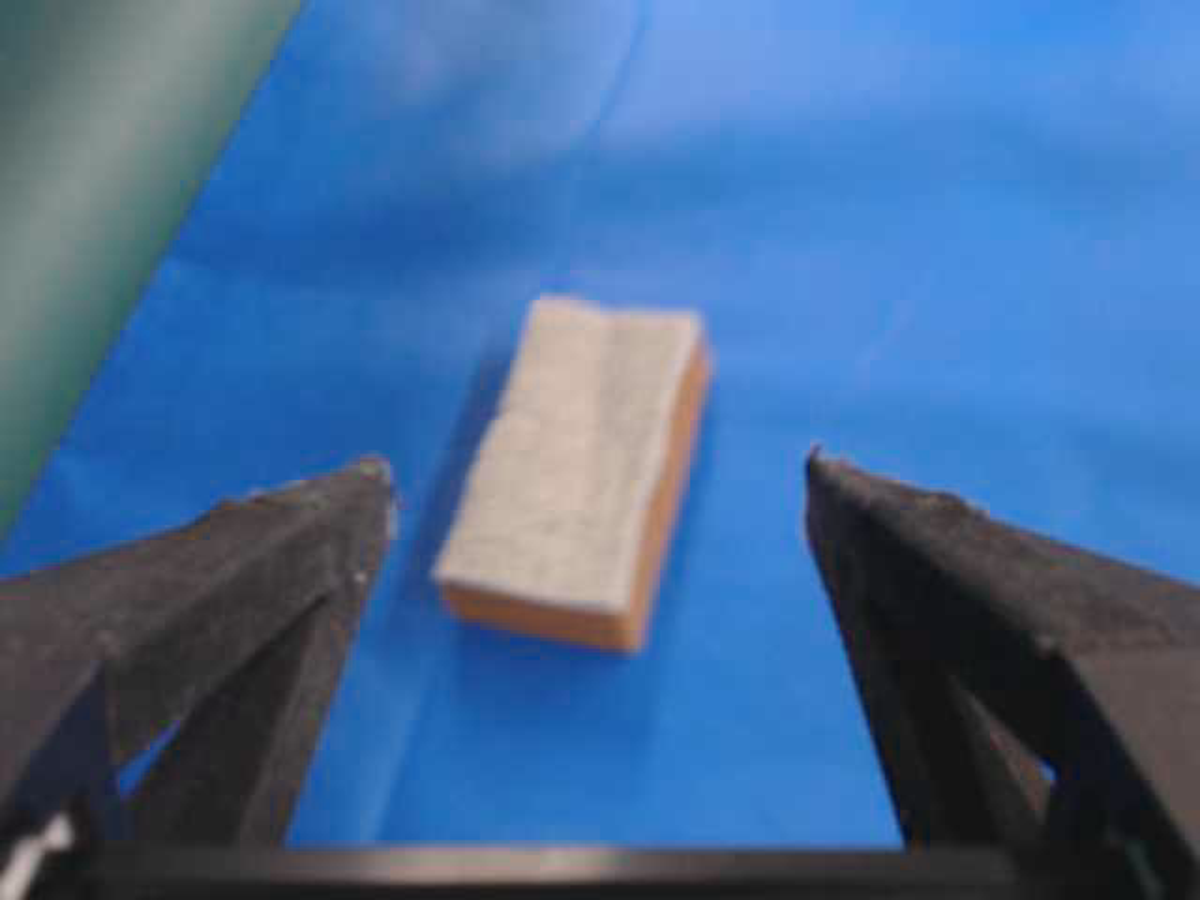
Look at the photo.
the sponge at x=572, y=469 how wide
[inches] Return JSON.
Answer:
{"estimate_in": 2.6}
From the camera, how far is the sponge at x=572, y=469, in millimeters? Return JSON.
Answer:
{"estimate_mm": 355}
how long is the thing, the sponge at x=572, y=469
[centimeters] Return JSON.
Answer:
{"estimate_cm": 11.0}
